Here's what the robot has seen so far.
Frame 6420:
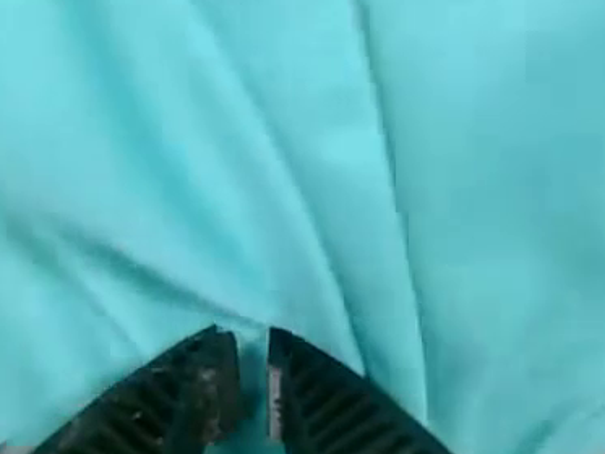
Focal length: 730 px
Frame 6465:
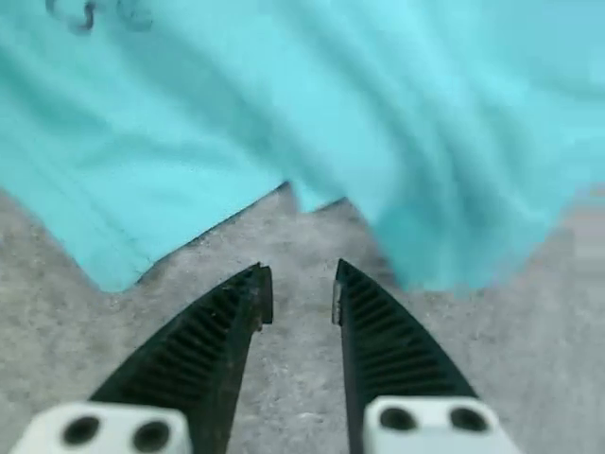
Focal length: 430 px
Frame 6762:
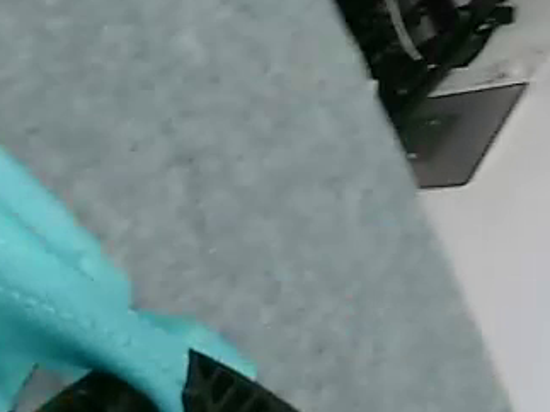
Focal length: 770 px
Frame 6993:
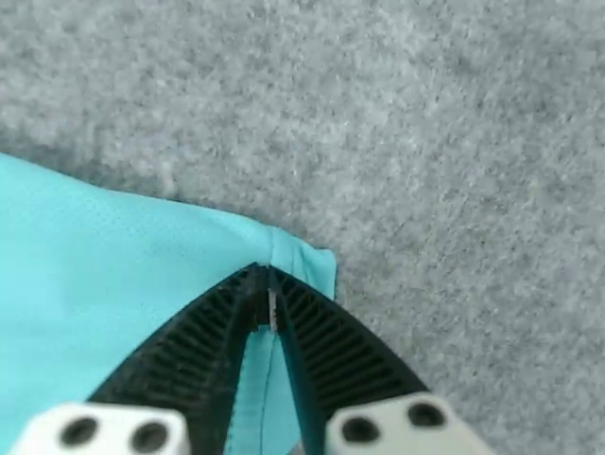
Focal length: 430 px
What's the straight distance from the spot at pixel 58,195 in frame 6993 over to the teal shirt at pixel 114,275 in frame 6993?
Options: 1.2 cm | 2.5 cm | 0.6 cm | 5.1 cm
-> 2.5 cm
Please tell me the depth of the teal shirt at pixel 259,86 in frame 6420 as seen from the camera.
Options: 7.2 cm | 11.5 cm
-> 11.5 cm
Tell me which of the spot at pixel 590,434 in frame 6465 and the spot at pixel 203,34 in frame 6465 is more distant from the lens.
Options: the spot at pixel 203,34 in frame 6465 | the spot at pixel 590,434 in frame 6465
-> the spot at pixel 590,434 in frame 6465
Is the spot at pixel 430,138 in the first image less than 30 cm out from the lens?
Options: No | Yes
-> Yes
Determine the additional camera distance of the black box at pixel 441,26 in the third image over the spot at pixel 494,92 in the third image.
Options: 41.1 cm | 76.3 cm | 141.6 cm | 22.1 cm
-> 22.1 cm
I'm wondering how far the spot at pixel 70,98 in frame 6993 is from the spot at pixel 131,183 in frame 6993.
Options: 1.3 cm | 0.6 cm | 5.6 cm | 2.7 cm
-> 2.7 cm
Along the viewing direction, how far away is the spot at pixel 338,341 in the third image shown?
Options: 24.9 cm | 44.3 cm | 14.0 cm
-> 44.3 cm
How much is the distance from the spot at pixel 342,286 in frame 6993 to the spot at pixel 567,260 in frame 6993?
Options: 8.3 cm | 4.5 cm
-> 8.3 cm
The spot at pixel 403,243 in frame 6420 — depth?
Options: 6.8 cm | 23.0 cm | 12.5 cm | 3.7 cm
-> 12.5 cm
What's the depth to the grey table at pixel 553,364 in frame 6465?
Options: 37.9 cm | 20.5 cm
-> 20.5 cm
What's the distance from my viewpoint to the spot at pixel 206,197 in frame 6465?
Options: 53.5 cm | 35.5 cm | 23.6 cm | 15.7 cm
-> 15.7 cm
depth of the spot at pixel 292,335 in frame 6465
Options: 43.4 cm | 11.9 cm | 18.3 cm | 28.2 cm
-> 18.3 cm
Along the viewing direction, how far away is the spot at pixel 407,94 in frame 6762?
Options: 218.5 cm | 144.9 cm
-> 144.9 cm
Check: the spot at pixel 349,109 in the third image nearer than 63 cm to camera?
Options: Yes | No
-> Yes
